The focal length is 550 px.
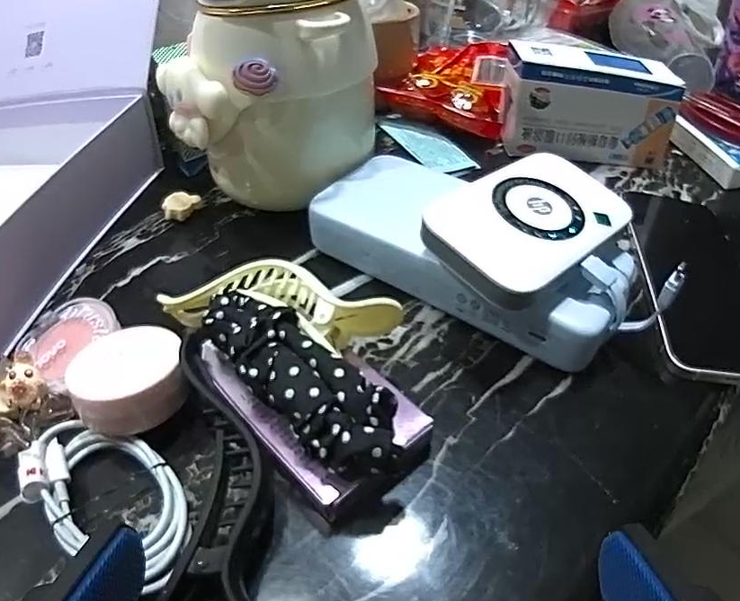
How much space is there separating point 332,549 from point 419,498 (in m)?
0.036

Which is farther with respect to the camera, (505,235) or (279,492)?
(505,235)

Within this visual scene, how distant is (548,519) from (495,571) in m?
0.028

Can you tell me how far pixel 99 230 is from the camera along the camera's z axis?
30.3 cm

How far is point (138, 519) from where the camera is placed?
0.590ft

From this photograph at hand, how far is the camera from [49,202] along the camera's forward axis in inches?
9.99

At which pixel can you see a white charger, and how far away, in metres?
(520, 243), 0.214 metres

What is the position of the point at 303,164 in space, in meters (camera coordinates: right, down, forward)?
(-0.034, -0.070, 0.276)

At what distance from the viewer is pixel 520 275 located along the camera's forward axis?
20.4 centimetres

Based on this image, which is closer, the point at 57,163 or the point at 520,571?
the point at 520,571

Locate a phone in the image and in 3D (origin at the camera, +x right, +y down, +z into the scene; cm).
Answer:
(717, 296), at (18.4, -0.7, 25.4)

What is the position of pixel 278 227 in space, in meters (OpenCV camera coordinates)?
(-0.050, -0.041, 0.302)

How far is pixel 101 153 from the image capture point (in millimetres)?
287

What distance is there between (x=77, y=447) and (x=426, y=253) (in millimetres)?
167

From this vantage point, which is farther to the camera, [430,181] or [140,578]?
[430,181]

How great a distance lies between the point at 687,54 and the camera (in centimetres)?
42.7

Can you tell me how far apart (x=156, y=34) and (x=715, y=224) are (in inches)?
14.65

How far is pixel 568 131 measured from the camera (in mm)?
341

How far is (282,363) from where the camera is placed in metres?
0.183
